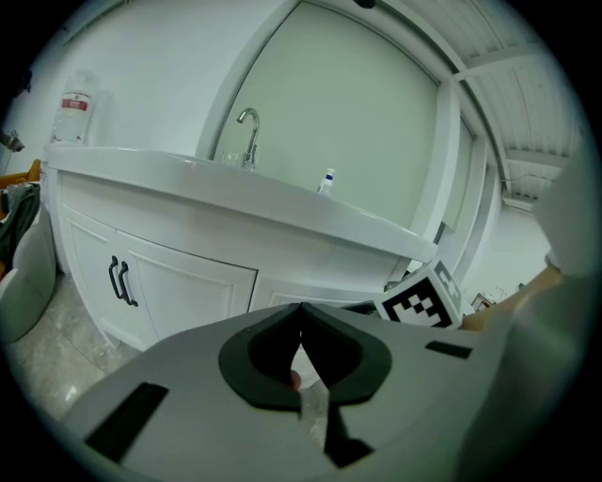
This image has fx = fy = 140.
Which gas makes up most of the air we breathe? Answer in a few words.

Nitrogen

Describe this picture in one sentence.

A fisheye view from a gripper shows a white counter with cabinets below, a curved metal faucet and a few bottles on top, and a black-and-white square marker at the right.

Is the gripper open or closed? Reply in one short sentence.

The gripper looks closed or nearly closed, with its fingertips together.

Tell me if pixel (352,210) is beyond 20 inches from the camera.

No

